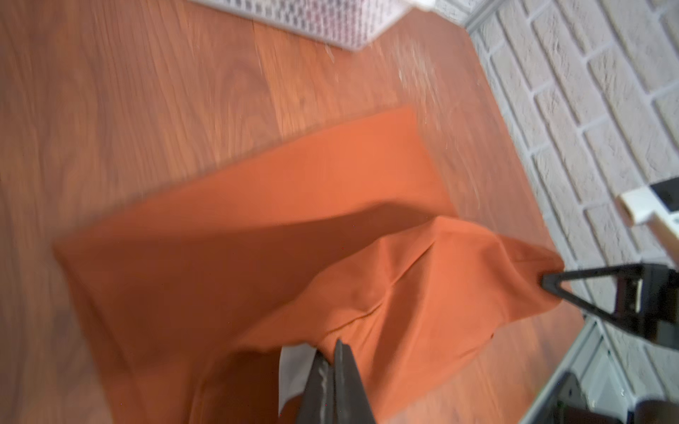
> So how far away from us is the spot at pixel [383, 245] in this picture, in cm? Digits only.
22.6
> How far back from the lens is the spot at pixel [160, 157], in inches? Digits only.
7.2
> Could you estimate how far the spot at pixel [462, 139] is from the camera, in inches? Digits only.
17.1
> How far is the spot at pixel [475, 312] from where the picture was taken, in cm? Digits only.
29.3
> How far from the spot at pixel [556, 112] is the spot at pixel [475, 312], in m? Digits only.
0.517
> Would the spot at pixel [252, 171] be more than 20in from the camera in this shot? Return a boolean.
False
